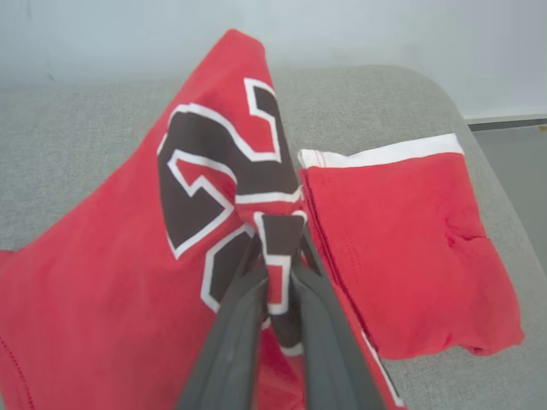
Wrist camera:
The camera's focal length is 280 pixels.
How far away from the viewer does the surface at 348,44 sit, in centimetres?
42.1 centimetres
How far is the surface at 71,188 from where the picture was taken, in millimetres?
218 millimetres
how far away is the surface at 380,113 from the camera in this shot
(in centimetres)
29.0 centimetres
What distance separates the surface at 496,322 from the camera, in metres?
0.163 metres
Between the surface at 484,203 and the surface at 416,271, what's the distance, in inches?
5.1 inches
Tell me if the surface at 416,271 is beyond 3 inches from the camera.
Yep
